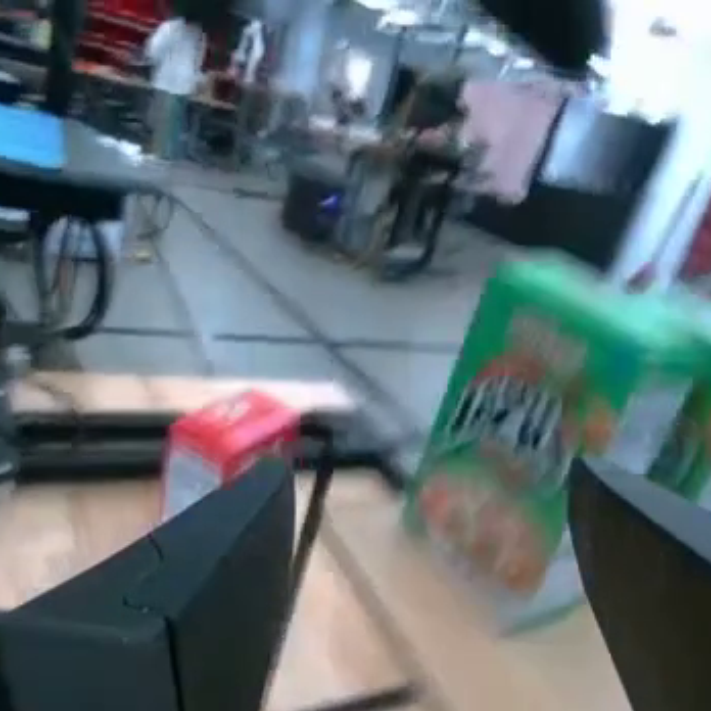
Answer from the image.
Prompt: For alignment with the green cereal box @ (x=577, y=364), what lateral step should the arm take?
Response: right 5.7 centimeters

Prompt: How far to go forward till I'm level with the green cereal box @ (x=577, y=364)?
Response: 11.3 centimeters

